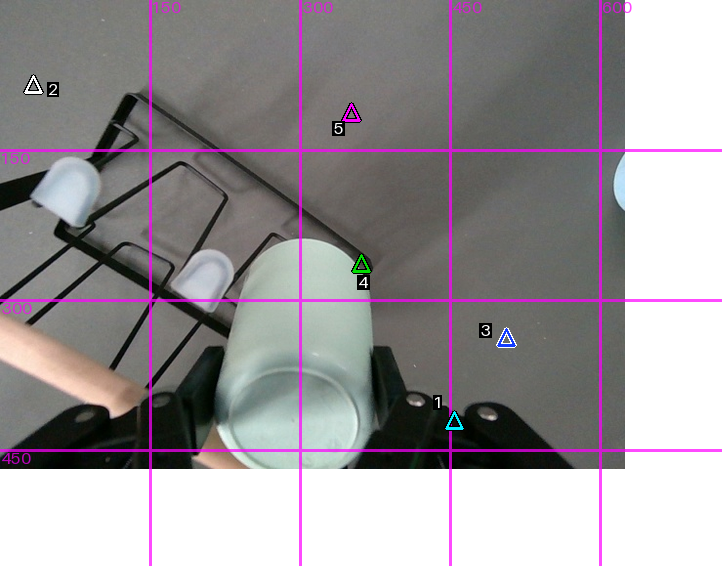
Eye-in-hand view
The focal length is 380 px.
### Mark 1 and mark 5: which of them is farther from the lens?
Mark 5.

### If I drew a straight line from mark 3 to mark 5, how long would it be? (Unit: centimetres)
25 centimeters.

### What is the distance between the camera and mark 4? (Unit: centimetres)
32 centimeters.

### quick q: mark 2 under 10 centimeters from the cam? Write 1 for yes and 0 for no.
0

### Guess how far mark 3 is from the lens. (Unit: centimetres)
35 centimeters.

